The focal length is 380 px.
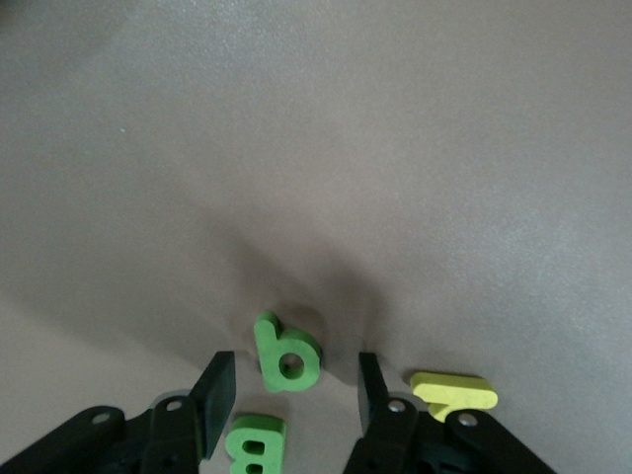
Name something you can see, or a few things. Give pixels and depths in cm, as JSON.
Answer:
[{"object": "green letter", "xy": [286, 355], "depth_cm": 15.9}]

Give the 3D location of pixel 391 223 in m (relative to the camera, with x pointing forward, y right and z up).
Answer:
(0.144, 0.027, 0.007)

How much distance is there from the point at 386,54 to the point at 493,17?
3.6 cm

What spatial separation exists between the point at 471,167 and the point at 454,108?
0.071ft

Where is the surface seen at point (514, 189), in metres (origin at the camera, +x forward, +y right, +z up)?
(0.139, 0.071, 0.019)

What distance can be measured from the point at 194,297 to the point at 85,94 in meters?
0.086

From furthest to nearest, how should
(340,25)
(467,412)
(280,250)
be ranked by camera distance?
(280,250) → (340,25) → (467,412)

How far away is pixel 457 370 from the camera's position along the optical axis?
0.517 ft

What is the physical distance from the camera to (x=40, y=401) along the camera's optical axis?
0.172m

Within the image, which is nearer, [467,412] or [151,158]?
[467,412]

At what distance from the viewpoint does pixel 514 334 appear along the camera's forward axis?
15.2cm

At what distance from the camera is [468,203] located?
0.462 ft

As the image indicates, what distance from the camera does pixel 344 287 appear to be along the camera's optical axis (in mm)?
152

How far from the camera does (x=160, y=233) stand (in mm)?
150

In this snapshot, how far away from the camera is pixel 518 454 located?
93 mm

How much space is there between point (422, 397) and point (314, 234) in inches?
3.05

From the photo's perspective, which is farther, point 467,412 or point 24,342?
point 24,342

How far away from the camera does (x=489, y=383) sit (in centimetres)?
15.8
